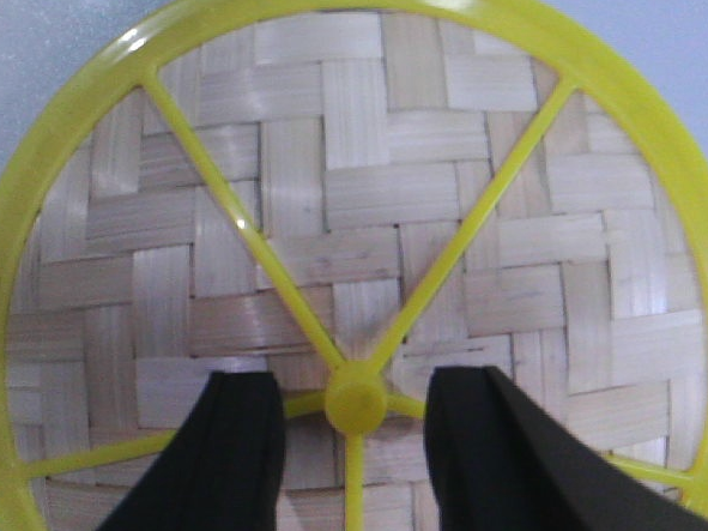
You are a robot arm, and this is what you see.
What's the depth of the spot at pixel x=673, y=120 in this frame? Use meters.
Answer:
0.160 m
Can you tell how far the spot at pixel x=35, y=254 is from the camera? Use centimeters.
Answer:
15.7 cm
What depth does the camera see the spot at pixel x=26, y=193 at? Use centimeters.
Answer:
15.8 cm
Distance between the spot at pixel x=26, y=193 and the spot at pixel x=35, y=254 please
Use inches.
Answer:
0.7 in
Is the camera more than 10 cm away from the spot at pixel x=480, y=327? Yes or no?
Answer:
yes
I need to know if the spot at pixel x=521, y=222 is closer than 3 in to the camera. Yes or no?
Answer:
no
